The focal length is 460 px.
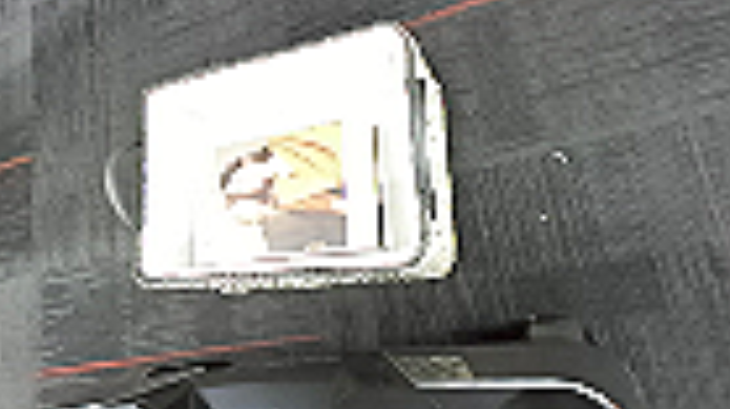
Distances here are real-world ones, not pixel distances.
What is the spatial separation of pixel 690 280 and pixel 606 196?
131 mm

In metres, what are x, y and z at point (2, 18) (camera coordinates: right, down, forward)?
(-0.837, -0.431, 1.047)

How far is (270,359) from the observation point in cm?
69.2

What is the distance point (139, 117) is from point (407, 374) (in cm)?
72.8

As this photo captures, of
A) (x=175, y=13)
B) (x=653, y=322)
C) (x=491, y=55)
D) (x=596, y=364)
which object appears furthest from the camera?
(x=175, y=13)

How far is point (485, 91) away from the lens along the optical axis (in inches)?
25.73

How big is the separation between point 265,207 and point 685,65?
0.559 meters

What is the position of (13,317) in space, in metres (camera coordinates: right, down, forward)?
(-0.702, 0.225, 0.887)

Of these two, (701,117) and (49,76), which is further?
(49,76)

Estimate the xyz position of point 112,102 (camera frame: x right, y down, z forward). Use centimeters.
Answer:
(-49.4, -20.0, 89.1)

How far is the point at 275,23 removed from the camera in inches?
31.01

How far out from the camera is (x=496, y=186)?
0.626 meters

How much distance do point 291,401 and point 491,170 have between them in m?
0.392

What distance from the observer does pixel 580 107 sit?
1.995ft

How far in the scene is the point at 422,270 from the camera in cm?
53.0

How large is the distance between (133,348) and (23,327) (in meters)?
0.285

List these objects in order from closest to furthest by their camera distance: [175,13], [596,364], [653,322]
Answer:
[596,364] → [653,322] → [175,13]

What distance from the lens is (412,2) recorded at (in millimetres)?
712

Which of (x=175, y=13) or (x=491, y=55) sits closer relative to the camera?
(x=491, y=55)

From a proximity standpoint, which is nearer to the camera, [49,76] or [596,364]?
[596,364]

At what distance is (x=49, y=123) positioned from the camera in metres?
0.943

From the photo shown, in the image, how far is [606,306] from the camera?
557 mm

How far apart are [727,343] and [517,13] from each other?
487 mm
